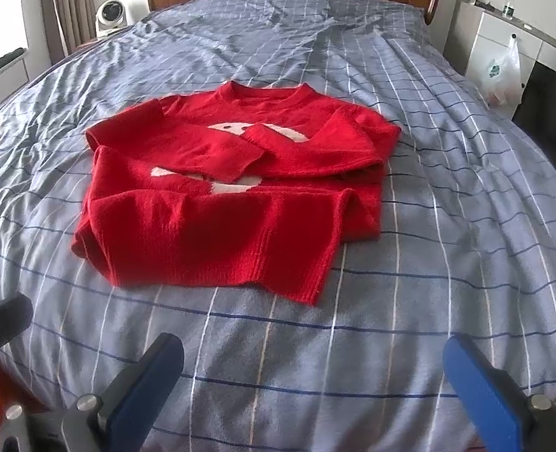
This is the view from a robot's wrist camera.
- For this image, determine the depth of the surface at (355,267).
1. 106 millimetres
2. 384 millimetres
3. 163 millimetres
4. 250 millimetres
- 4
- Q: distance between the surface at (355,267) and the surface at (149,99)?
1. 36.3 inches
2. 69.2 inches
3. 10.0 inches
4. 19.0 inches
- 4
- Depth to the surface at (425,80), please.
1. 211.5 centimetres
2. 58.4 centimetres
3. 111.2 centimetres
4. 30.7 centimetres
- 2
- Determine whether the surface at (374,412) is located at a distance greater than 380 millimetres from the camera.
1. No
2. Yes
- 1
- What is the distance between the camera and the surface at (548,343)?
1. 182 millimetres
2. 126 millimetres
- 1
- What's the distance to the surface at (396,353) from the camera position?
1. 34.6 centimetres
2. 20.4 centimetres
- 2
